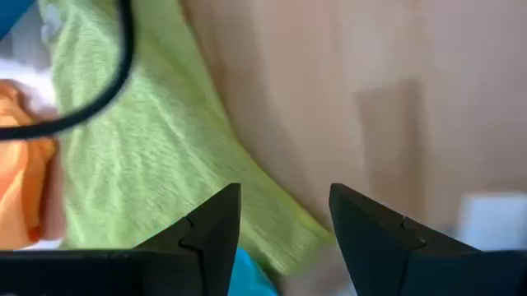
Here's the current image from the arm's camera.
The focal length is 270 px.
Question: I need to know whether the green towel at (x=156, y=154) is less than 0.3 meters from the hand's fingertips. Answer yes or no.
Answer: Yes.

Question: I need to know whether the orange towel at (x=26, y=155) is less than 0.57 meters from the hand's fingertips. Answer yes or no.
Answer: Yes.

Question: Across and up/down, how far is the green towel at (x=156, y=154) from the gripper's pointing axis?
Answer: Left 0.098 meters; down 0.021 meters.

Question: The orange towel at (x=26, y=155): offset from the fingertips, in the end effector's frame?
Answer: Left 0.258 meters; down 0.043 meters; forward 0.157 meters.

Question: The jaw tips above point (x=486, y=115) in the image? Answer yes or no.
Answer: No.

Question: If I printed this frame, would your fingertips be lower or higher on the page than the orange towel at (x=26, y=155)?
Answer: Lower.

